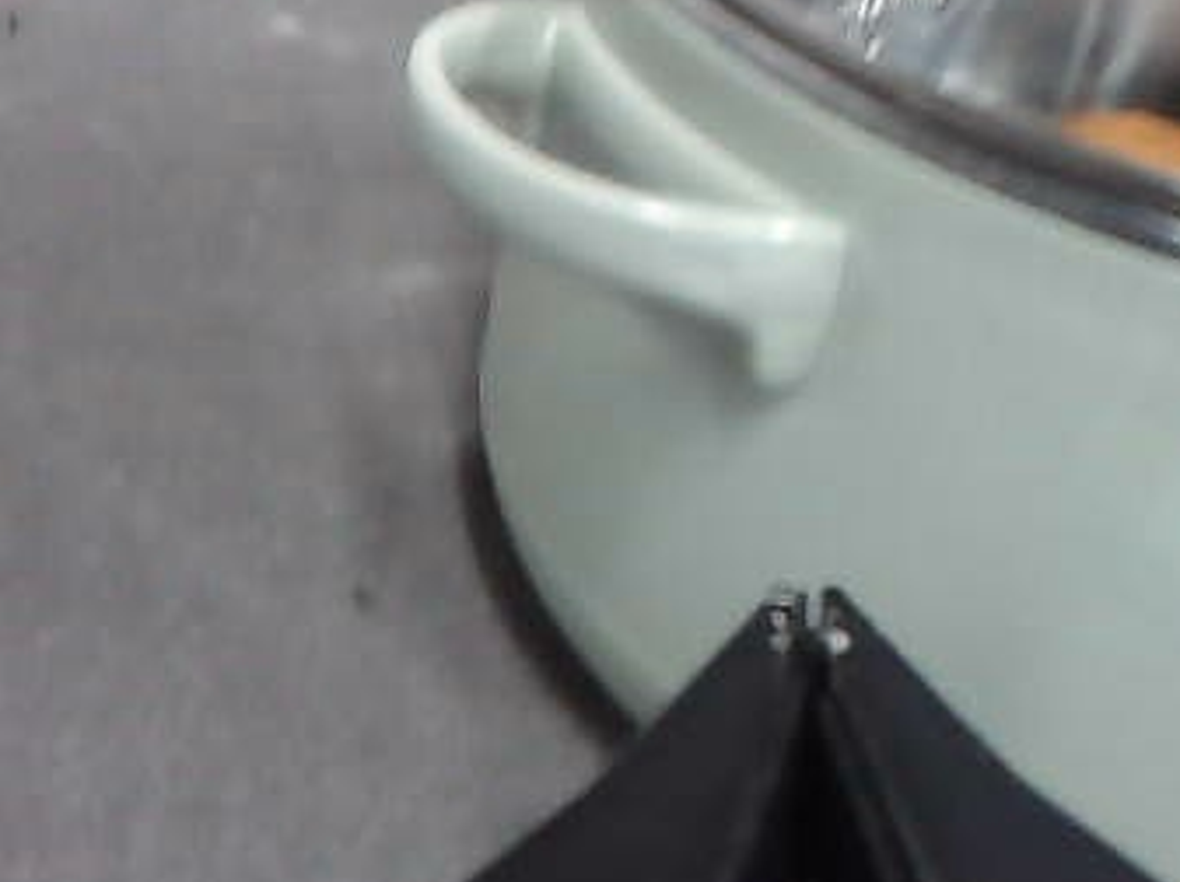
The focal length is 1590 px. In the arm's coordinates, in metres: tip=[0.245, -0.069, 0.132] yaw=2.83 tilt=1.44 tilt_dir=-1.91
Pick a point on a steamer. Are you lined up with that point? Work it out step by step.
Steamer: at (1062, 495)
Where the gripper would land if lowered vertically: below the image
Gap right in the image ≈ 0.038 m
Gap up in the image ≈ 0.062 m
Image right, in the arm's axes = (cos(yaw), sin(yaw)) = (cos(2.83), sin(2.83)) = (-0.952, 0.307)
Image up, in the arm's axes = (-sin(yaw), cos(yaw)) = (-0.307, -0.952)
Move = gap right * image right + gap up * image up = 0.038 * (-0.952, 0.307) + 0.062 * (-0.307, -0.952) = (-0.055, -0.047) m
Target = tip + move = (0.245, -0.069) + (-0.055, -0.047) = (0.190, -0.116) m
Length of the move = sqrt((-0.055)^2 + (-0.047)^2) = 0.072 m
Lined up (within 0.02 m)? 0.072 >= 0.02, so no
